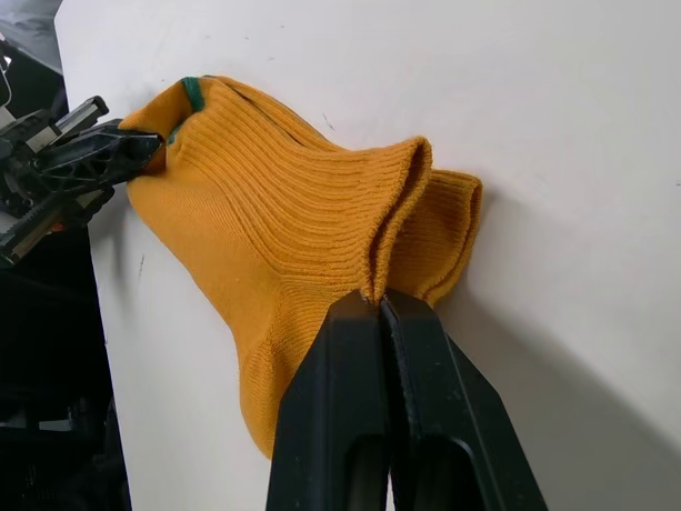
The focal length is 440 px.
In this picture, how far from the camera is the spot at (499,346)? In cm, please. 10.7 cm
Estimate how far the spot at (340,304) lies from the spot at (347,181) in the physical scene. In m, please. 0.050 m
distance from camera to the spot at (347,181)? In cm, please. 12.5 cm
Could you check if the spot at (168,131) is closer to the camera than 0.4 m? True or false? True
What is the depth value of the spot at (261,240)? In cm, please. 14.2 cm
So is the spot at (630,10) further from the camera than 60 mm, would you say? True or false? True
